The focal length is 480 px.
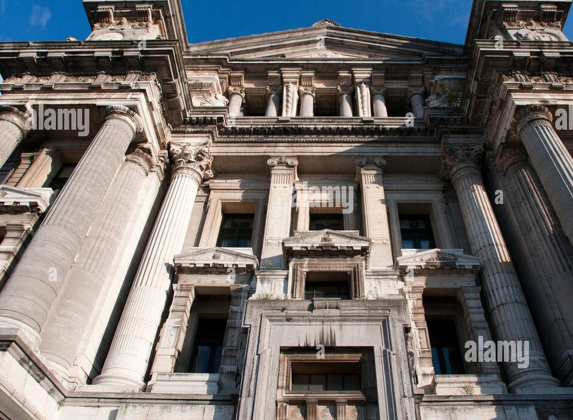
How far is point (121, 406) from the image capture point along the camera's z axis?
15.7 meters

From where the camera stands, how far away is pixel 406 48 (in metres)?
34.1

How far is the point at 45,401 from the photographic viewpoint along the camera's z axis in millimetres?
15064

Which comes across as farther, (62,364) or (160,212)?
(160,212)

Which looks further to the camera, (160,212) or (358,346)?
(160,212)

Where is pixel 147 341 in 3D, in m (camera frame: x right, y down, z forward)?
(-5.32, 5.07, 18.69)

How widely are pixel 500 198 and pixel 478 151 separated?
10.5ft

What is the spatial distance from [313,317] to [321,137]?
44.8 feet

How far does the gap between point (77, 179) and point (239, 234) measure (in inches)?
335

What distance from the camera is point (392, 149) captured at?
26.9m

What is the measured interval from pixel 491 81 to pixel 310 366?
1767 centimetres

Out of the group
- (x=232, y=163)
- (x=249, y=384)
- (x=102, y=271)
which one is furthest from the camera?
(x=232, y=163)

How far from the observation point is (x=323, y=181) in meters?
27.5

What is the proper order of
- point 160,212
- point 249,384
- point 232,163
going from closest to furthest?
point 249,384
point 160,212
point 232,163

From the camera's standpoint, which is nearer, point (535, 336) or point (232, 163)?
point (535, 336)

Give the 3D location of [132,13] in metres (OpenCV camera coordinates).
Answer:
(-9.07, -11.63, 29.68)

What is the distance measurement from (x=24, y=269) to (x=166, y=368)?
6009 mm

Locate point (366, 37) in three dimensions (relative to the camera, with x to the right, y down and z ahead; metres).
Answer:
(5.82, -12.48, 34.88)

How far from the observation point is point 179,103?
2655 cm

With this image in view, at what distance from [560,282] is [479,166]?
363 inches

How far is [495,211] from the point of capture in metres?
23.8

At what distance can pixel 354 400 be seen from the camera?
14647mm

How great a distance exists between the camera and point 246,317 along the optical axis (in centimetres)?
1694
